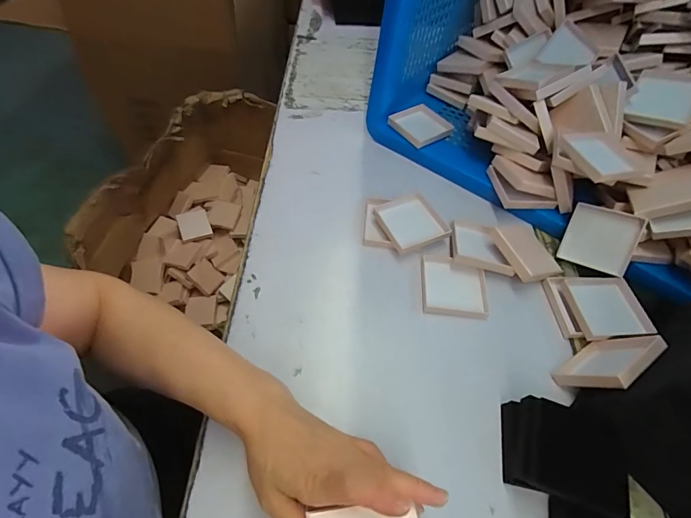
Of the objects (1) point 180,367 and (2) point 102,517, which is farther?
(1) point 180,367

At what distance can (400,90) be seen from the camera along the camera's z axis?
1.934ft

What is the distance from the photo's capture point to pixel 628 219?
1.528 feet

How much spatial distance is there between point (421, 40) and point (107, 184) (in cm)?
67.8

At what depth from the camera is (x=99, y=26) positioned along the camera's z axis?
4.661 ft

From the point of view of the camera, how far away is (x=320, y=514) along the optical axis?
0.264 m

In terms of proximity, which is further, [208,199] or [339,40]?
[208,199]

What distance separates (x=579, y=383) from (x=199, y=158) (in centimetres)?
114.4

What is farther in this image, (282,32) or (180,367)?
(282,32)

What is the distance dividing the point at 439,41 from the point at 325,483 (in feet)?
2.071

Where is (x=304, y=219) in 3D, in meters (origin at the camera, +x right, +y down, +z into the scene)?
(-0.056, -0.054, 0.518)

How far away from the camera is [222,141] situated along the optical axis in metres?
1.165

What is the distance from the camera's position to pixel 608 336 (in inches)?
16.33

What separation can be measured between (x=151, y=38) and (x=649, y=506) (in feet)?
5.696

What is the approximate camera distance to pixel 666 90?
0.498m

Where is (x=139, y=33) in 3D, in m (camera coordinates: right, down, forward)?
(-0.737, -0.807, 1.361)

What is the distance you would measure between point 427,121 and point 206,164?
2.759 ft

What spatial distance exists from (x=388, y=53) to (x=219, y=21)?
87.8cm

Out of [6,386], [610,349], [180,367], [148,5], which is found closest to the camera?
[6,386]

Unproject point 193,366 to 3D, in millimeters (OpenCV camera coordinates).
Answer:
(-125, 88, 311)

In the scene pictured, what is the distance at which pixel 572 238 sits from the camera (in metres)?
0.494

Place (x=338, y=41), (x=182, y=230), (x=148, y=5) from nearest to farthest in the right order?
(x=338, y=41) < (x=182, y=230) < (x=148, y=5)

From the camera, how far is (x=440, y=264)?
0.481 m
